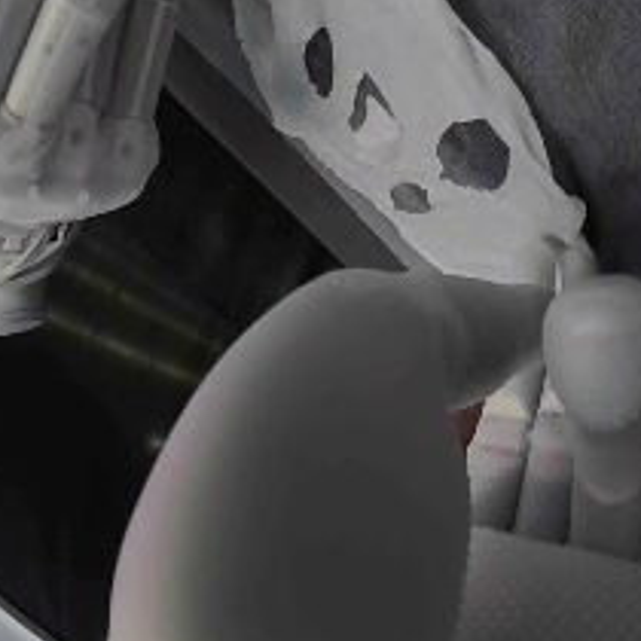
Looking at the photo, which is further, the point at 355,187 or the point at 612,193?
the point at 355,187

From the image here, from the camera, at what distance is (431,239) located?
0.790 feet

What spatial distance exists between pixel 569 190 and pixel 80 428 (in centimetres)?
139.1

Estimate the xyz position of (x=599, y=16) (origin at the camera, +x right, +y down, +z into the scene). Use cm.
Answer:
(5.3, -5.1, 6.1)

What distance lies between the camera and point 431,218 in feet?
0.71

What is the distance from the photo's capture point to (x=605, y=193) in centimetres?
9.5

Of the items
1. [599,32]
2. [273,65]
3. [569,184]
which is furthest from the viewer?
[273,65]

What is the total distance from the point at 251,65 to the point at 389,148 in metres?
0.12

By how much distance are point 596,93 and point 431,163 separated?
0.10 m

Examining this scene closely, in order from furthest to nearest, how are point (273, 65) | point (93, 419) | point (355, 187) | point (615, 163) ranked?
point (93, 419)
point (355, 187)
point (273, 65)
point (615, 163)

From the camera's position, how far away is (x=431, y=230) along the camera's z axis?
0.23 meters

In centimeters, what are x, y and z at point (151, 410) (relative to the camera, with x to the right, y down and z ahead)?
(-51.8, 21.0, 120.7)

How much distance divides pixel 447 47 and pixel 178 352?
118.7 cm

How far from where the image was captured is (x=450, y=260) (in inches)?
9.53

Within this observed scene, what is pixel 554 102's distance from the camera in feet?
0.29

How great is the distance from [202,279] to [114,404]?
0.41 m

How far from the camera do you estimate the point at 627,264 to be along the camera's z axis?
108 mm

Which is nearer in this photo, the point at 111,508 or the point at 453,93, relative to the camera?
the point at 453,93

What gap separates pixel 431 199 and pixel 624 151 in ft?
0.39

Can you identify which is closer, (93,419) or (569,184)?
(569,184)

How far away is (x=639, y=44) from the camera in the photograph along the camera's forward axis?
0.06 meters

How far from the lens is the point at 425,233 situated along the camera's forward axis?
9.44 inches

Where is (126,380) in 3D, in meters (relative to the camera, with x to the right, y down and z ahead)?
(-0.585, 0.135, 1.186)
